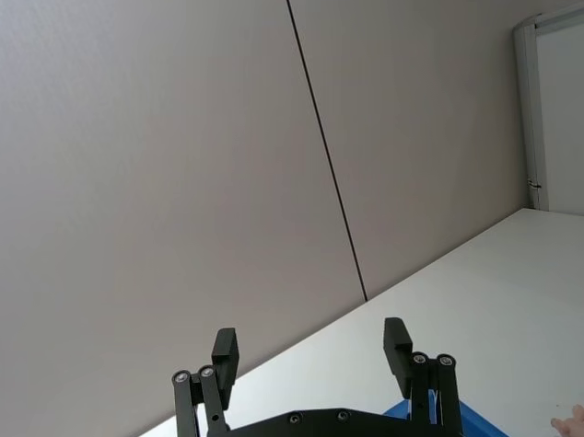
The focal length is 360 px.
Does pixel (x=19, y=327) sit beyond the 200 millimeters mark from the camera? Reply YES or NO.
Answer: YES
Find the difference in distance from the camera, pixel (x=432, y=175) versus pixel (x=188, y=206). Measure in mm.
Answer: 174
Report the point-to-point distance between pixel (x=459, y=174) and pixel (x=432, y=175). Measure in mm.
Answer: 67
Going by depth from the camera, is pixel (x=459, y=174) the nearer one relative to pixel (x=46, y=362)? Reply YES or NO.
Answer: NO
